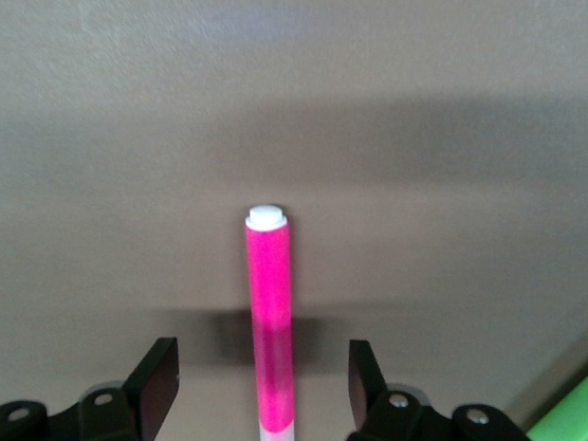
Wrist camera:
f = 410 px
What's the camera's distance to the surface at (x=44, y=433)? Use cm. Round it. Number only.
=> 11
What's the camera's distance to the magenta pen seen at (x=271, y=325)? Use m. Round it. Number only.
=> 0.16
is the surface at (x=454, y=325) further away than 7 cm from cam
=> Yes.
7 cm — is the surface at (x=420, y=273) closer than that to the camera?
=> No.
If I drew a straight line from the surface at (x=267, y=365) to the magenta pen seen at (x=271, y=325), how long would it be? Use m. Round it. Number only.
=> 0.02
